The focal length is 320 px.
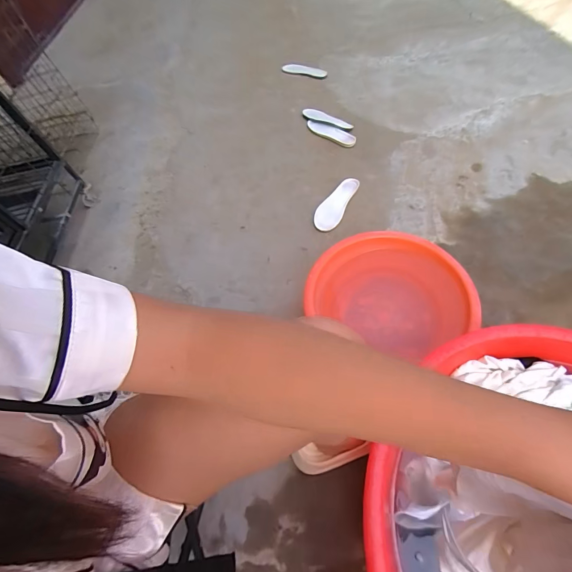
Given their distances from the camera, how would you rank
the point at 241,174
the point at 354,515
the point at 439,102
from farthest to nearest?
the point at 439,102 > the point at 241,174 > the point at 354,515

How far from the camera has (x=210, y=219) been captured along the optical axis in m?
1.052

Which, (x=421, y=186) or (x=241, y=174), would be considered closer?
(x=421, y=186)

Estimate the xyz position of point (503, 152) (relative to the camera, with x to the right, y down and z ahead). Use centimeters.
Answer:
(73.3, -45.2, 99.0)

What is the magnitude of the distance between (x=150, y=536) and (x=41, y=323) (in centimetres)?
27.8

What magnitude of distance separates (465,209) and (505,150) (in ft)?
0.986

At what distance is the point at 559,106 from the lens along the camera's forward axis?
1.131 meters

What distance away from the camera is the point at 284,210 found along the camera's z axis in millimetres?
998

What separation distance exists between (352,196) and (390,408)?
90.5 cm

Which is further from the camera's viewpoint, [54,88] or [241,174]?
[54,88]

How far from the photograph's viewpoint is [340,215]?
944 mm

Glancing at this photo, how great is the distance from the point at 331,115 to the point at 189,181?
1.992 feet

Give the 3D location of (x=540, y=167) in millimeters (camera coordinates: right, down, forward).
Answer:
(828, -388, 947)

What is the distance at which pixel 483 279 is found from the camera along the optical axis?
2.594ft

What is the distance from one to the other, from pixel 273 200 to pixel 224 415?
2.872 feet

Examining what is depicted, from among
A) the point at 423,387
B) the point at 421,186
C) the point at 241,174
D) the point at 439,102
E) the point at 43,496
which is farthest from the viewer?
the point at 439,102

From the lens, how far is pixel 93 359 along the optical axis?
0.603ft

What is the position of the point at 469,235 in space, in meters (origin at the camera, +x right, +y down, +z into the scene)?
(0.524, -0.144, 0.861)

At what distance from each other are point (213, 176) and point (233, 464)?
3.493 ft

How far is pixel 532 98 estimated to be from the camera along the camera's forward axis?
45.80 inches

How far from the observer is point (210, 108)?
1.519m

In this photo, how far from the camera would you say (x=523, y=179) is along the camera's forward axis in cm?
94.0

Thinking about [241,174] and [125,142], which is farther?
[125,142]
